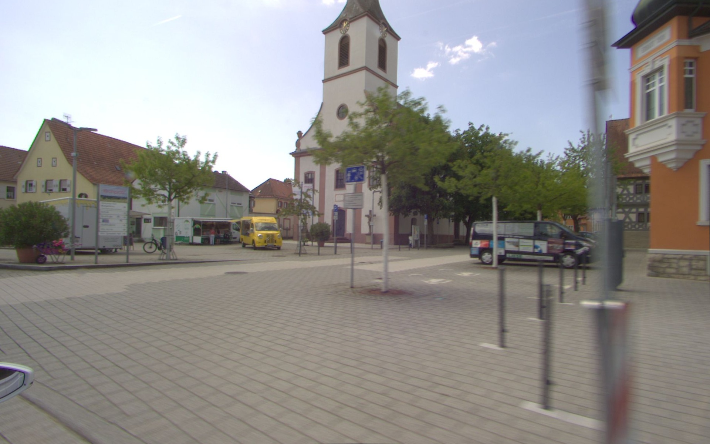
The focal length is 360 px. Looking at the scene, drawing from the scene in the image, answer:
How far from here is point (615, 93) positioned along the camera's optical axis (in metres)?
2.19

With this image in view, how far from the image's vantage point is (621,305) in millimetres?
7532

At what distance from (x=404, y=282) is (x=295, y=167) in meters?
40.4

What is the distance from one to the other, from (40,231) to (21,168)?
49653mm

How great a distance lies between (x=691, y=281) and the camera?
38.0 ft

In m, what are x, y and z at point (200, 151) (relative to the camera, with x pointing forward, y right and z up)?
(17.09, -7.27, 3.48)

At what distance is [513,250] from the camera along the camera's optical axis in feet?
53.1

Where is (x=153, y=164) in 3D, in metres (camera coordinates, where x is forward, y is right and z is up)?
(14.60, -8.11, 2.47)

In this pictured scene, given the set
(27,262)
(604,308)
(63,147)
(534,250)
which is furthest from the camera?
(63,147)

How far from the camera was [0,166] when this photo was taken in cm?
4612

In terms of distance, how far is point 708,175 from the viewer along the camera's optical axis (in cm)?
1142

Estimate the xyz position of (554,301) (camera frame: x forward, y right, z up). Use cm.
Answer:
(796, 436, -154)

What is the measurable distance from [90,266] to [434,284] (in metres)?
11.7

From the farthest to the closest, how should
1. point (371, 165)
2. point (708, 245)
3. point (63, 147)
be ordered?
point (63, 147), point (708, 245), point (371, 165)

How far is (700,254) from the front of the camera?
37.7 ft

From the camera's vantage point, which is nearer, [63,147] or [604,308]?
[604,308]

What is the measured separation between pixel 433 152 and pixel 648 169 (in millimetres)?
10211

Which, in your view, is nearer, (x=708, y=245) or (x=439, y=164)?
(x=439, y=164)

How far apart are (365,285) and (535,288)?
470cm

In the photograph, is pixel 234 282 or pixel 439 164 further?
pixel 234 282

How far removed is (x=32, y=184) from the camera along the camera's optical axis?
40885 millimetres

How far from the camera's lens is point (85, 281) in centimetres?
1006

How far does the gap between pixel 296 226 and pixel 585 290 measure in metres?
41.9
